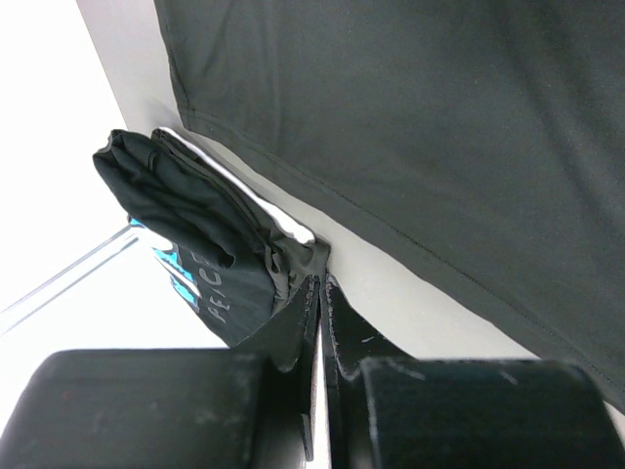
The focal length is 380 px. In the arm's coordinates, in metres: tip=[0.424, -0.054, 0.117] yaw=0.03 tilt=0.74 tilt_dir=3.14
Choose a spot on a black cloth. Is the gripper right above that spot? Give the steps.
Black cloth: at (454, 129)
Where the gripper would land: (444, 169)
Error right in the image ≈ 0.000 m
Error up in the image ≈ 0.023 m
Image right, in the arm's axes = (cos(yaw), sin(yaw)) = (cos(0.03), sin(0.03)) = (1.000, 0.030)
Image up, in the arm's axes = (-sin(yaw), cos(yaw)) = (-0.030, 1.000)
Move = error right × image right + error up × image up = 0.000 × (1.000, 0.030) + 0.023 × (-0.030, 1.000) = (-0.001, 0.023) m
New position = tip + move = (0.424, -0.054) + (-0.001, 0.023) = (0.423, -0.031) m
Length of the move = √((-0.001)² + 0.023²) = 0.023 m
Lined up (within 0.02 m)? 0.023 ≥ 0.02, so no
